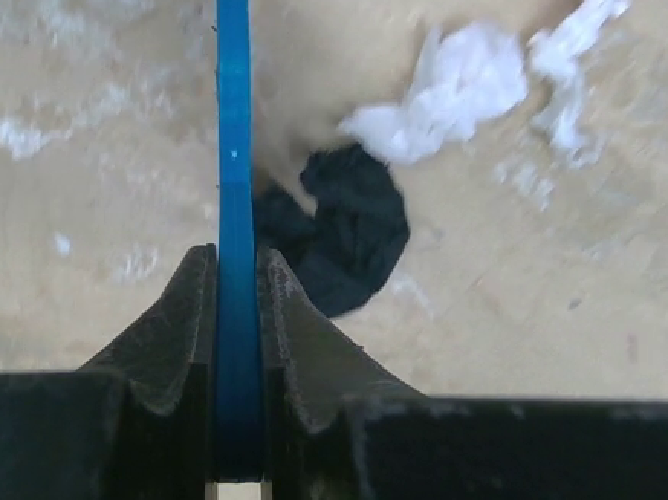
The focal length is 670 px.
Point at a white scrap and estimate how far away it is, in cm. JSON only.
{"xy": [468, 87], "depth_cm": 25.2}
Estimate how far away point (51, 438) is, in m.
0.035
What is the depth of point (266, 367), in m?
0.095
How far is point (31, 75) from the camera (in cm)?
25.3
